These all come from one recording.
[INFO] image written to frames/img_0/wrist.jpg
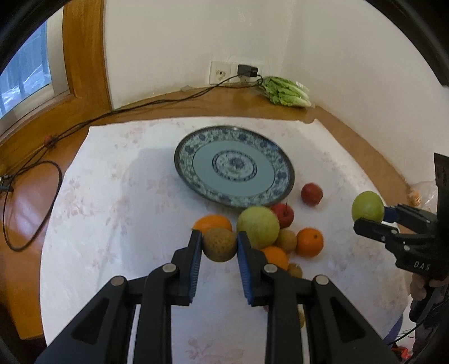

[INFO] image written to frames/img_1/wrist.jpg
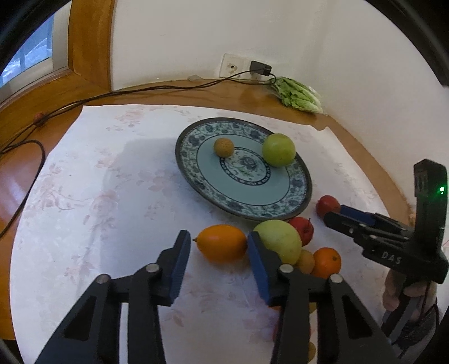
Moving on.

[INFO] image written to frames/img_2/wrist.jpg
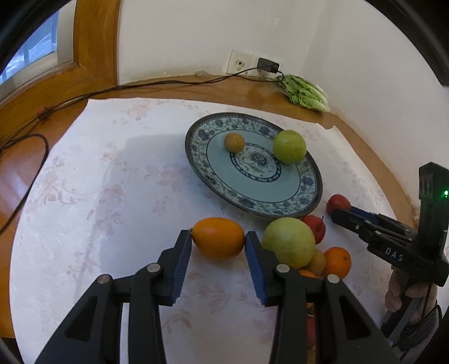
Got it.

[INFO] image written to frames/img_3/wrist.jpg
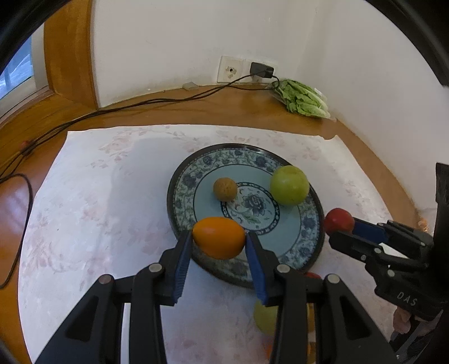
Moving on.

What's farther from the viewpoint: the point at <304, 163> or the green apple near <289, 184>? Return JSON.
{"answer": "point at <304, 163>"}

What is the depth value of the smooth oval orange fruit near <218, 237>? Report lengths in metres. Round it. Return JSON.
{"answer_m": 0.11}

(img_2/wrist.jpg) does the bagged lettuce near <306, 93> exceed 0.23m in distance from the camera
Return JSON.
{"answer": true}

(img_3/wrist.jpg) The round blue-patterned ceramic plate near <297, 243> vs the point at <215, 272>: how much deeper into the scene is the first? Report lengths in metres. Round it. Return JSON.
{"answer_m": 0.04}

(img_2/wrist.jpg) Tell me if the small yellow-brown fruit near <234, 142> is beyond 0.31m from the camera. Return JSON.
{"answer": false}

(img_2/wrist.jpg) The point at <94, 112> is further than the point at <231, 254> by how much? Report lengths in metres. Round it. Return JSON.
{"answer_m": 0.10}

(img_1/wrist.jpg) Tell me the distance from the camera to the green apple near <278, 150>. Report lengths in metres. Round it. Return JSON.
{"answer_m": 0.19}

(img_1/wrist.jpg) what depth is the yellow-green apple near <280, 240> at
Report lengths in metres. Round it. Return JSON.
{"answer_m": 0.12}

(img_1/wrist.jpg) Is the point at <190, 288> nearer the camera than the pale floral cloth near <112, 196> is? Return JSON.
{"answer": true}

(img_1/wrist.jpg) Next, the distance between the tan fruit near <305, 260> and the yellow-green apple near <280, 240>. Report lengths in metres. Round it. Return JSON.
{"answer_m": 0.04}

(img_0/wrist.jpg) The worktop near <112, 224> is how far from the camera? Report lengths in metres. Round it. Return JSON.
{"answer_m": 0.17}

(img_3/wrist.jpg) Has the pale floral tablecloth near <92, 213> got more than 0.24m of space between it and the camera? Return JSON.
{"answer": false}

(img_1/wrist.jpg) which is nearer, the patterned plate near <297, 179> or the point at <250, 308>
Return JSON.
{"answer": "point at <250, 308>"}

